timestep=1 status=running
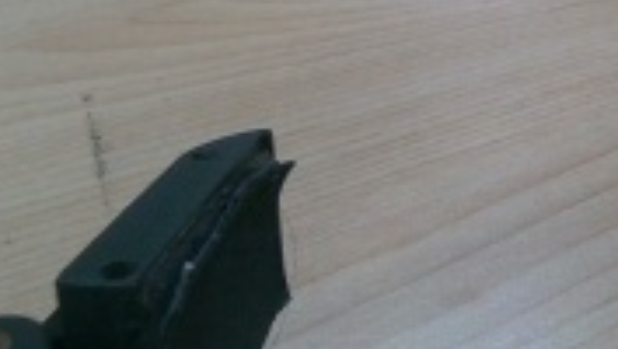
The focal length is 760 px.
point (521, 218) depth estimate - 20.1 centimeters
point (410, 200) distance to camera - 20.6 centimeters
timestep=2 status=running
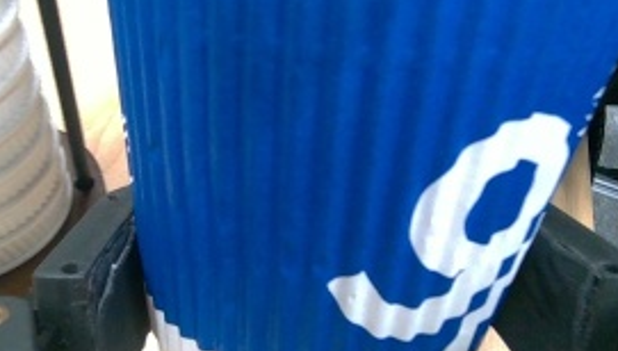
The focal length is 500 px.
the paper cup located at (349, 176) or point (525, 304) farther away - point (525, 304)
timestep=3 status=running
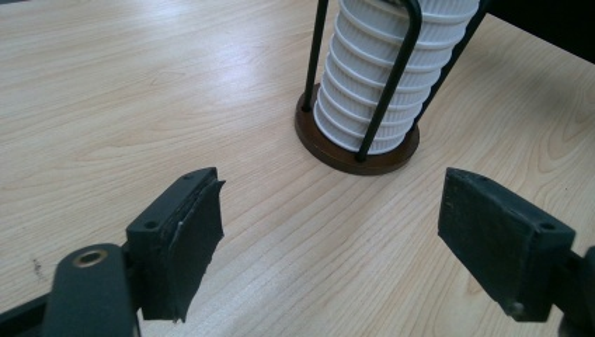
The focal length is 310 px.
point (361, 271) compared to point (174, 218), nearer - point (174, 218)
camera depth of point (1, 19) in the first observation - 25.0 centimeters
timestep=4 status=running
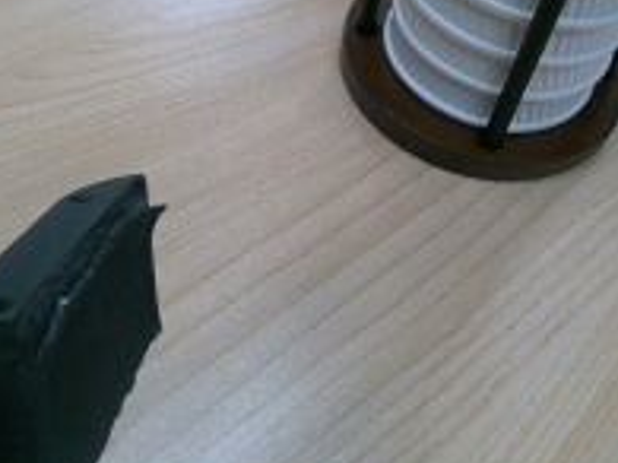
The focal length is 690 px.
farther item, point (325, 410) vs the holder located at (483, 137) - the holder located at (483, 137)
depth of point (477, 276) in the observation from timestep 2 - 6.3 centimeters
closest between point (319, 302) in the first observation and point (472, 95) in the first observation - point (319, 302) in the first observation
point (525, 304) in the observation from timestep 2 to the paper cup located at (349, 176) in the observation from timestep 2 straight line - 4.9 centimeters
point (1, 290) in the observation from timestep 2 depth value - 17.5 centimeters
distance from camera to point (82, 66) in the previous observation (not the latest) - 26.6 centimeters
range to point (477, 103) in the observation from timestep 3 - 32.1 centimeters
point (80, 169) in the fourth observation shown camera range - 21.5 centimeters
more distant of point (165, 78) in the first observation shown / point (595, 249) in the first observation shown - point (165, 78) in the first observation shown
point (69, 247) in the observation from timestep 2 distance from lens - 7.1 centimeters
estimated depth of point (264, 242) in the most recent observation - 20.8 centimeters
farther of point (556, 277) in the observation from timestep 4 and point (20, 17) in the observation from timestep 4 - point (20, 17) in the observation from timestep 4
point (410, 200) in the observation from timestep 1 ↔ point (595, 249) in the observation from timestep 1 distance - 5.2 centimeters
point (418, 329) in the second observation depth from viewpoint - 6.4 centimeters
